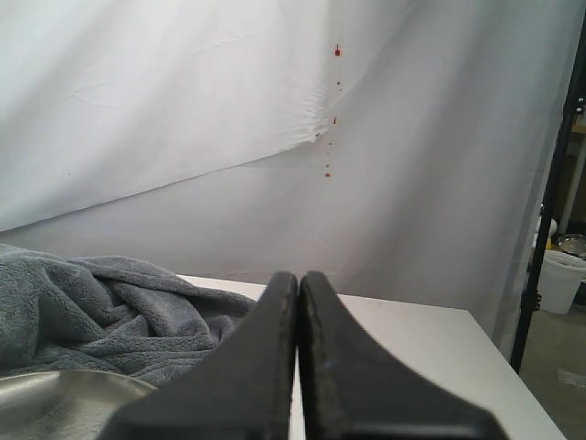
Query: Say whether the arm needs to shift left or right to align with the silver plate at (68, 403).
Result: The silver plate at (68, 403)? left.
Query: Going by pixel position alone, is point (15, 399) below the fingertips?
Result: Yes.
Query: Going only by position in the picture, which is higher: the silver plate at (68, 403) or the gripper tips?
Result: The gripper tips are higher in the picture.
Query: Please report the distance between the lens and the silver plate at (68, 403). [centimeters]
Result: The silver plate at (68, 403) sits about 41.8 centimetres away.
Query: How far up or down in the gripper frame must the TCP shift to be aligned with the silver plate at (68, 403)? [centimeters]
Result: Moving 24.6 centimetres down aligns it.
